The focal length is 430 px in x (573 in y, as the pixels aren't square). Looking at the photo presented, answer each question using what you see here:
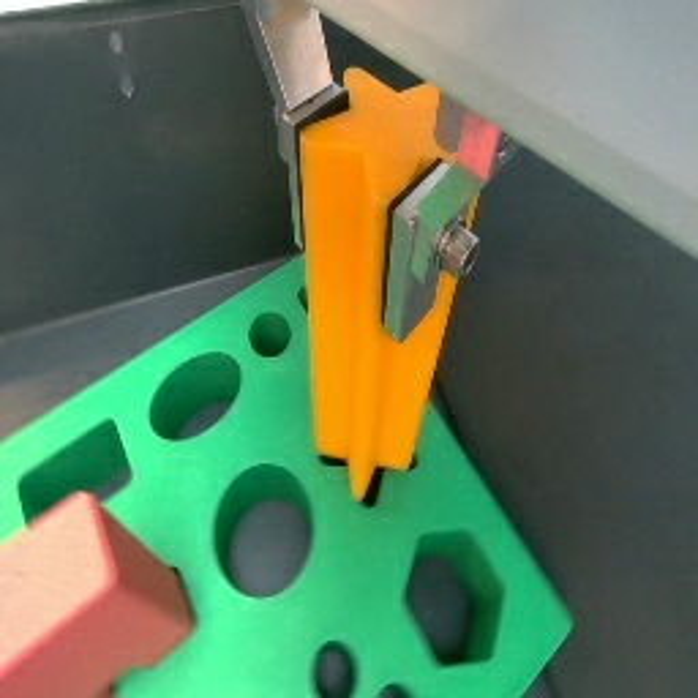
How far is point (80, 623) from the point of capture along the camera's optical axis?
0.120 meters

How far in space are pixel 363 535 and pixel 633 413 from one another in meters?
0.158

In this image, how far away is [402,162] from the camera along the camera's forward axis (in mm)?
125

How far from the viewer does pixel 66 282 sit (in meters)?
0.312

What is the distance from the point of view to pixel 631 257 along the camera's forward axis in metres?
0.244

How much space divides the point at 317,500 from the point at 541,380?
0.152 m

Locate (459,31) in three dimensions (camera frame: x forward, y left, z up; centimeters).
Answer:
(7.8, -2.2, 4.4)

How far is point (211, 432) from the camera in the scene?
24.6 cm

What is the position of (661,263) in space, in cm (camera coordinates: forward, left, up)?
(23.3, -17.7, 3.6)

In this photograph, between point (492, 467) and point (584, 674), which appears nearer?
point (584, 674)

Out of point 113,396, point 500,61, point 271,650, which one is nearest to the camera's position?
point 500,61

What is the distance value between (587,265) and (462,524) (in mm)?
142

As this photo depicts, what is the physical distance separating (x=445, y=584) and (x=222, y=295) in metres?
0.231

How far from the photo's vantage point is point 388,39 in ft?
0.298

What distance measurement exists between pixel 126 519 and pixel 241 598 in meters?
0.069

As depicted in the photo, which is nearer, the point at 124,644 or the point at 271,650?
the point at 124,644

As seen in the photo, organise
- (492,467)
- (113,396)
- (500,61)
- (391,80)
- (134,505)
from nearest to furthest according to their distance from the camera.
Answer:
(500,61) → (134,505) → (113,396) → (492,467) → (391,80)

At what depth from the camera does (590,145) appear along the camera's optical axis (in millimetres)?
68

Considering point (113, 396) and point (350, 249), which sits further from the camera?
point (113, 396)

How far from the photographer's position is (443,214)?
0.363 ft

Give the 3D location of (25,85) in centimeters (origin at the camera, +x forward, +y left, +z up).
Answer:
(24.9, 18.6, 11.7)

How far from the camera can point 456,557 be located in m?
0.258

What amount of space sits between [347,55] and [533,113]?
255mm
